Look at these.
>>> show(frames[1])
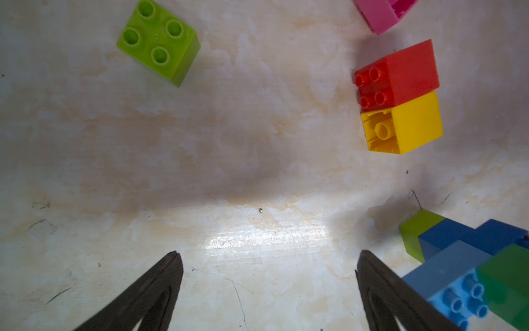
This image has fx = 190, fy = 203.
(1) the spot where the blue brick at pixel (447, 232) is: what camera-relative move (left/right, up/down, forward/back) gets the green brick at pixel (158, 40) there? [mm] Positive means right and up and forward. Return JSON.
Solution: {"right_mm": 204, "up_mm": -117, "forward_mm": 44}
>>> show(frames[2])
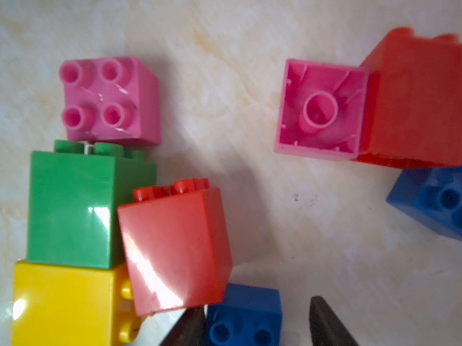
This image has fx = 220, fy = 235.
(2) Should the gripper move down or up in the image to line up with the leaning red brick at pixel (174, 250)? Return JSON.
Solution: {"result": "up"}
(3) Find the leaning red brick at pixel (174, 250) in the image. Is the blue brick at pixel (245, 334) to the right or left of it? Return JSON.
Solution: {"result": "right"}
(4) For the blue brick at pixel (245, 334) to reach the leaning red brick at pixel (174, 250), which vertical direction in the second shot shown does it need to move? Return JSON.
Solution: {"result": "up"}
